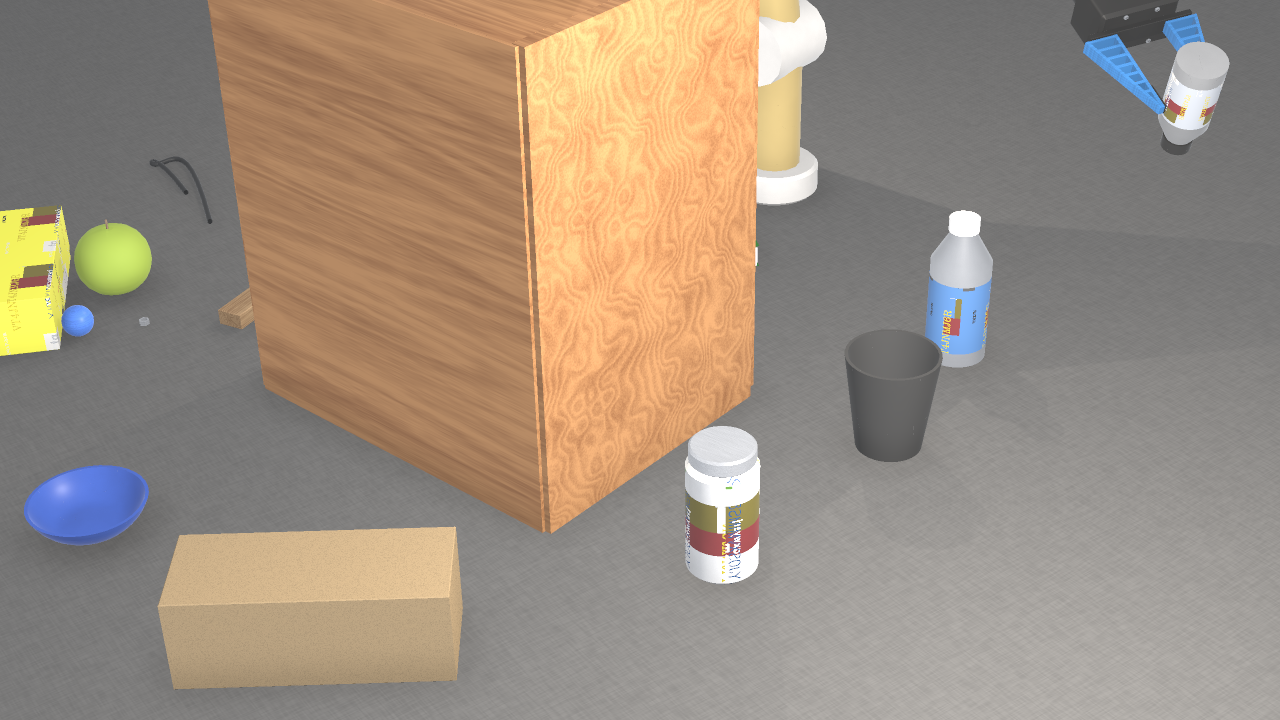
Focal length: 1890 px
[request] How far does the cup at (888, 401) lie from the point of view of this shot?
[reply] 1.69m.
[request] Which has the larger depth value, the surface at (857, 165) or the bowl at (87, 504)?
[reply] The surface at (857, 165).
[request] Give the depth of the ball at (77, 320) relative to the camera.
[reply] 1.94m.
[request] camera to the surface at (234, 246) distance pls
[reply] 2.12m.
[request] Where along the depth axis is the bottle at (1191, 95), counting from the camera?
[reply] 1.78m.
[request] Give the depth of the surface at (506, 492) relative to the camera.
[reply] 1.67m.
